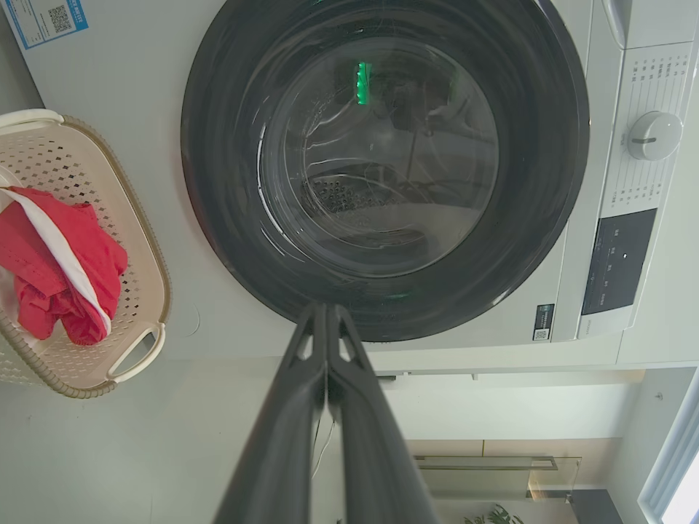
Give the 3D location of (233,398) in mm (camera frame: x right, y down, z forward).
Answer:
(-311, 368, 951)

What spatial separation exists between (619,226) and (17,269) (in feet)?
2.170

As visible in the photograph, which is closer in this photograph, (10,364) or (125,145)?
(10,364)

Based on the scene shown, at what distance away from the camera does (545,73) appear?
0.366 meters

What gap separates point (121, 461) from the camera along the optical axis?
0.544m

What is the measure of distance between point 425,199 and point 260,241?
22.7 centimetres

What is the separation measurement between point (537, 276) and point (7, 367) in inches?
22.96

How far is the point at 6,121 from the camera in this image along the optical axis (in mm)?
274

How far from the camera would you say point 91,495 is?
0.481 meters

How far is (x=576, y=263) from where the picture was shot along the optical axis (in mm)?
459

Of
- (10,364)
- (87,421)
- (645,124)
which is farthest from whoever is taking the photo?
(87,421)

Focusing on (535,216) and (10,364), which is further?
(535,216)

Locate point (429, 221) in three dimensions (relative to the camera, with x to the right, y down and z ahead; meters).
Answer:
(0.108, -0.054, 0.487)

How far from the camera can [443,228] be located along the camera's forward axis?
481mm

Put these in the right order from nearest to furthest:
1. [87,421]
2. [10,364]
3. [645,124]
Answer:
[10,364]
[645,124]
[87,421]

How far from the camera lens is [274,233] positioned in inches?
18.56

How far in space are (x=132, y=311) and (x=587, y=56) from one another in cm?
61.3

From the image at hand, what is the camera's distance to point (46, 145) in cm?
36.8

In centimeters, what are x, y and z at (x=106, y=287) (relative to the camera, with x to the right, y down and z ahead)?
(-28.7, 3.0, 40.6)

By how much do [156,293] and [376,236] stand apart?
1.036ft

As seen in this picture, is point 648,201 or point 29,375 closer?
point 29,375

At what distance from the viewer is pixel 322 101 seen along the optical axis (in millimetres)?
442

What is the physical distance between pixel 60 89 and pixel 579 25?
1.994 ft
